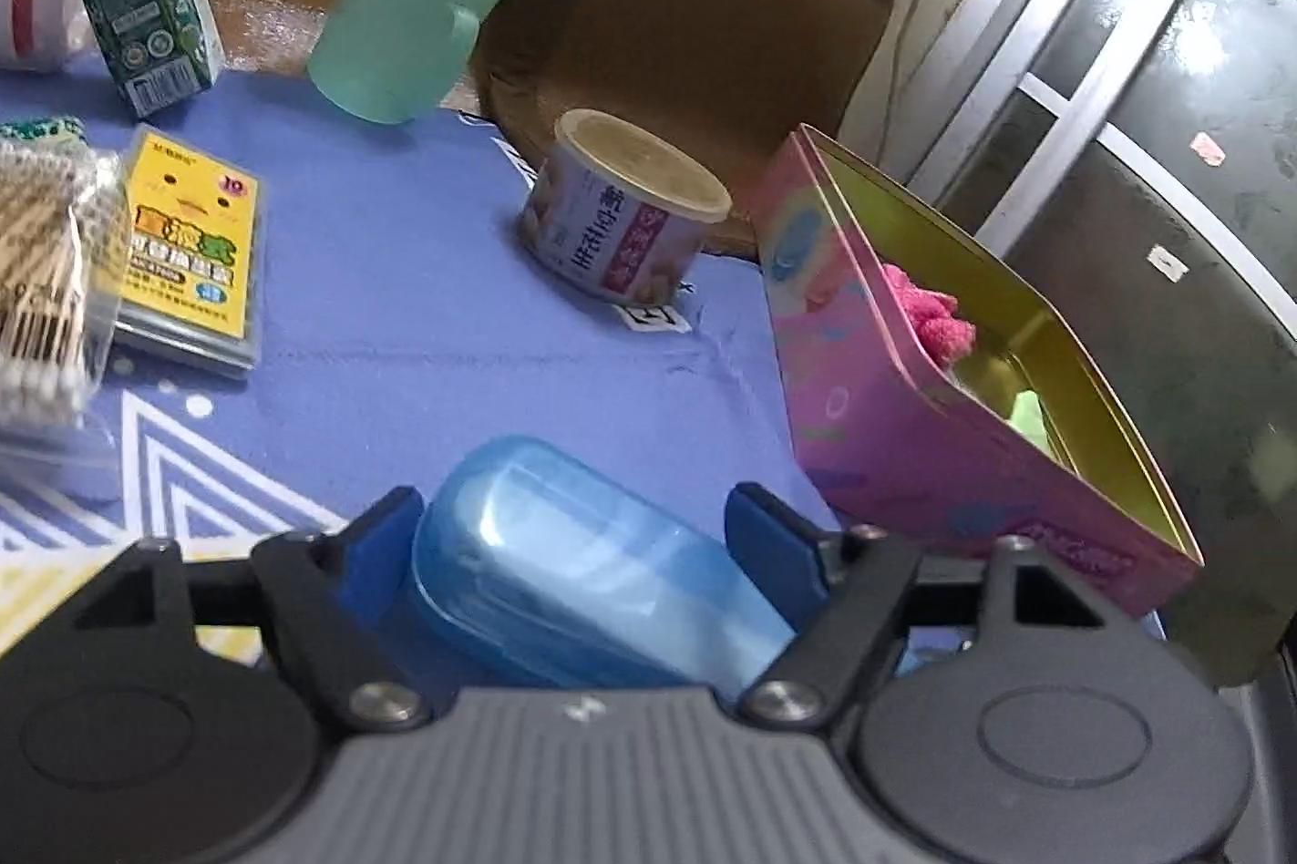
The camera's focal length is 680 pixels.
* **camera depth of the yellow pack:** 17.0 centimetres
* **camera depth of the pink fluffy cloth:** 26.3 centimetres
